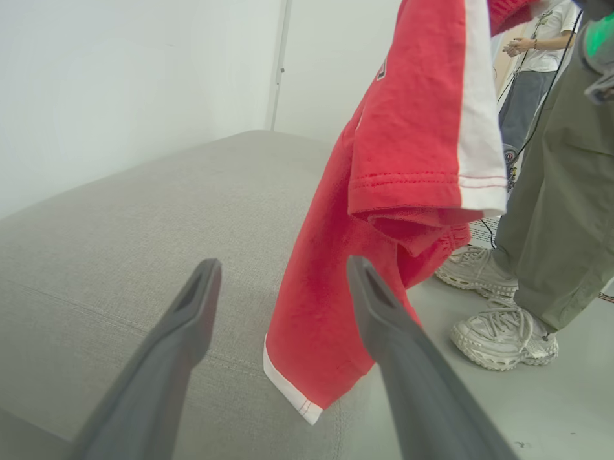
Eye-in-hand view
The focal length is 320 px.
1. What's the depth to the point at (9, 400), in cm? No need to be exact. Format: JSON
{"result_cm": 36}
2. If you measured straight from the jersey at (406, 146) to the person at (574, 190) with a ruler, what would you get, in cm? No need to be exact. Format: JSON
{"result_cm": 66}
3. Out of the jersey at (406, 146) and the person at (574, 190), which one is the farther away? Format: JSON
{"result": "person"}
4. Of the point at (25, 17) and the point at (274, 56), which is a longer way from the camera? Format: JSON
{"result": "point at (274, 56)"}
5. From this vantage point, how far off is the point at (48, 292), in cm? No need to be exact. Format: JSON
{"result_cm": 32}
